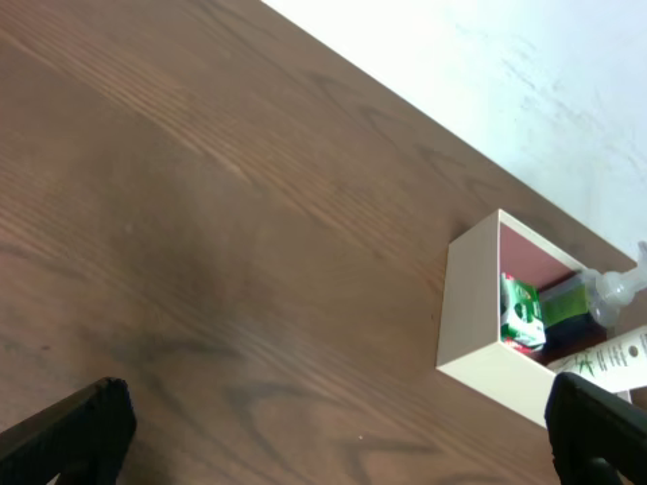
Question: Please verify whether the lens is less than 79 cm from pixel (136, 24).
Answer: yes

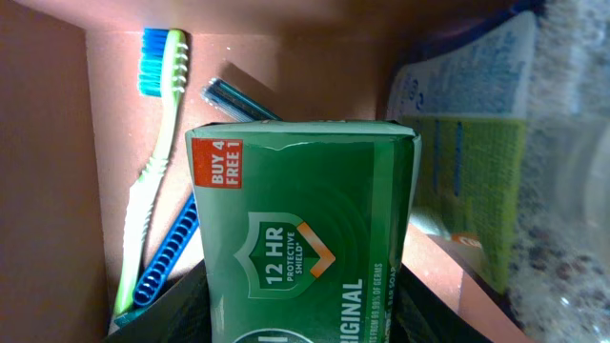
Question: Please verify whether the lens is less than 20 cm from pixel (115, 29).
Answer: yes

